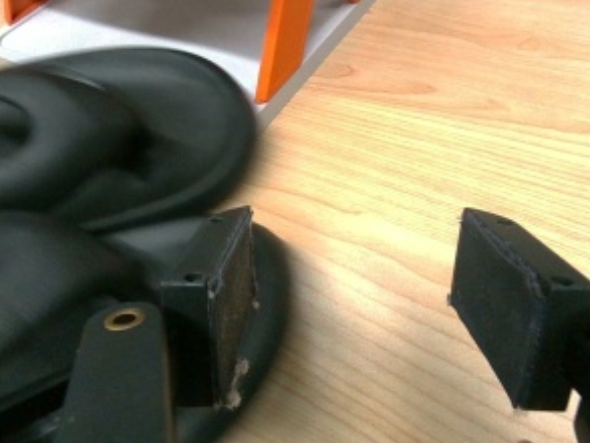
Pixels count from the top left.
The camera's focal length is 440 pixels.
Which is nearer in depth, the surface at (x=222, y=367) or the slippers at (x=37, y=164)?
The surface at (x=222, y=367) is nearer the lens.
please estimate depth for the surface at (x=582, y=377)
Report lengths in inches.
The camera is 2.6 in from the surface at (x=582, y=377).
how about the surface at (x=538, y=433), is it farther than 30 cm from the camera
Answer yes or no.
no
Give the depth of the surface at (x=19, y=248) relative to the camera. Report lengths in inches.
It's about 6.5 in away.
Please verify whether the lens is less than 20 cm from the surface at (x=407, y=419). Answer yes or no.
yes
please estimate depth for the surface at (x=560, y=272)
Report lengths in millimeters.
I'd estimate 72 mm.
